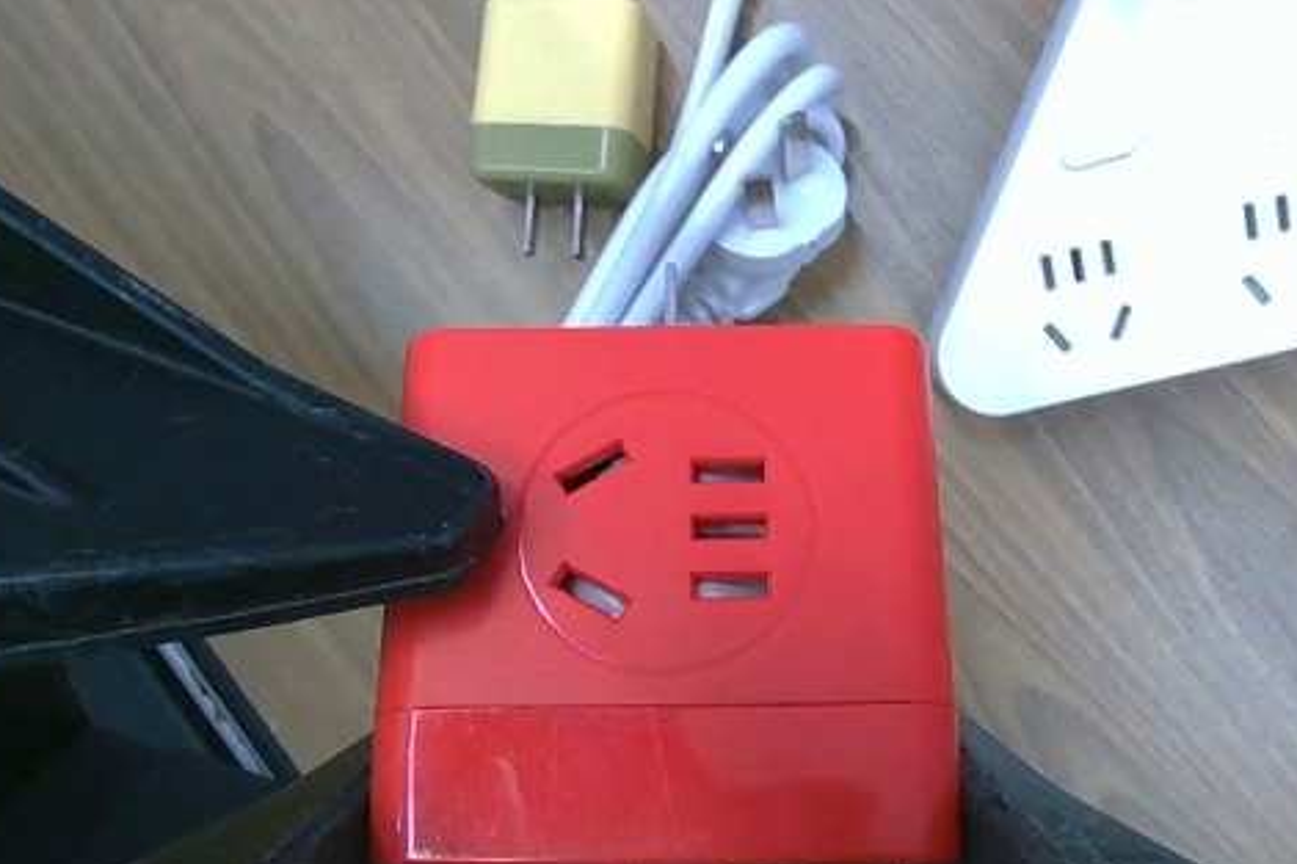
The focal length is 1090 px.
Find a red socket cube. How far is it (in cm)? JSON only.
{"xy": [671, 575], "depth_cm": 11.2}
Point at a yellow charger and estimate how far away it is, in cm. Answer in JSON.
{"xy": [567, 97], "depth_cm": 27.1}
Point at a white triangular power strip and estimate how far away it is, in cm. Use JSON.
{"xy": [1292, 158], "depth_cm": 21.8}
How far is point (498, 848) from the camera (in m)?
0.106
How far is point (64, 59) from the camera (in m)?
0.326
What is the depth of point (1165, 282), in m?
0.232
